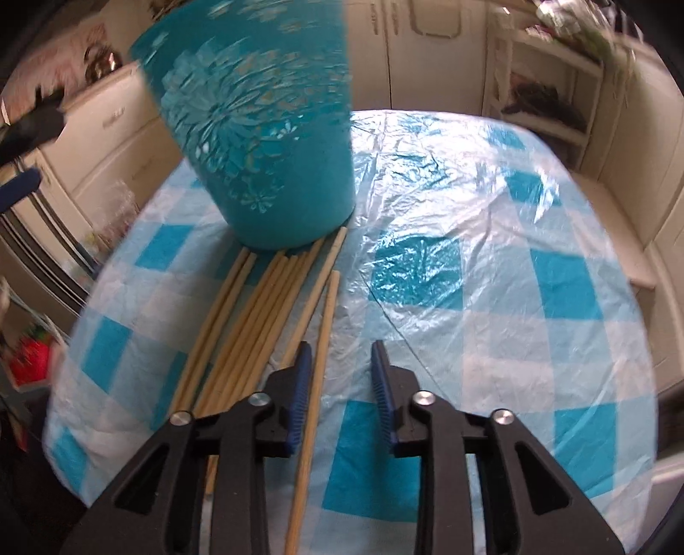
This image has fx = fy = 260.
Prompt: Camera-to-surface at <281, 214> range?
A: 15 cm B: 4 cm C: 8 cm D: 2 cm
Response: A: 15 cm

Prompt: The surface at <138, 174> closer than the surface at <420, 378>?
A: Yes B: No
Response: B: No

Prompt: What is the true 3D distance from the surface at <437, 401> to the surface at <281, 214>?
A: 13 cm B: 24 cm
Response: A: 13 cm

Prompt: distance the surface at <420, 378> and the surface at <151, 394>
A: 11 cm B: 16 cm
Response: B: 16 cm

